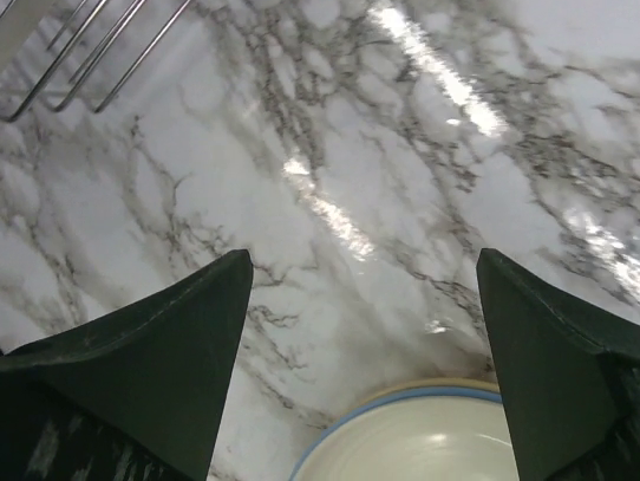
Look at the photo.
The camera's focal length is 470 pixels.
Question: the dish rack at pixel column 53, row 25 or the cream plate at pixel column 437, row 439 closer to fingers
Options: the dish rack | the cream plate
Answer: the cream plate

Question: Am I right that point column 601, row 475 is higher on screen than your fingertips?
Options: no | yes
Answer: no

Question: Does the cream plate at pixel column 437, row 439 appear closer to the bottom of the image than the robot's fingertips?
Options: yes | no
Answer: yes

